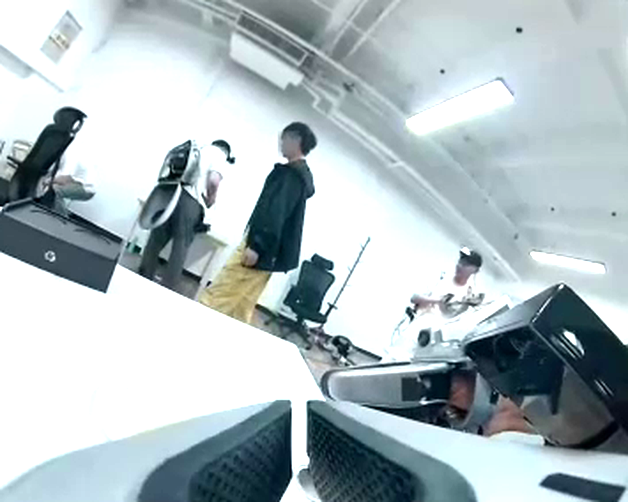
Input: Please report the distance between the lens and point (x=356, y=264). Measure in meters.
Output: I'd say 4.01 m.
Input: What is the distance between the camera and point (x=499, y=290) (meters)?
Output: 5.15 m, roughly.
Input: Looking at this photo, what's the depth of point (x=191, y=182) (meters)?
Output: Point (x=191, y=182) sits about 2.11 m away.
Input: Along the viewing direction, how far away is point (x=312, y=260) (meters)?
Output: 3.74 m.
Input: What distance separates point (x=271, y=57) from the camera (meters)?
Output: The camera is 2.76 m from point (x=271, y=57).
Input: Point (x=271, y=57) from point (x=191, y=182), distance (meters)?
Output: Approximately 1.89 m.
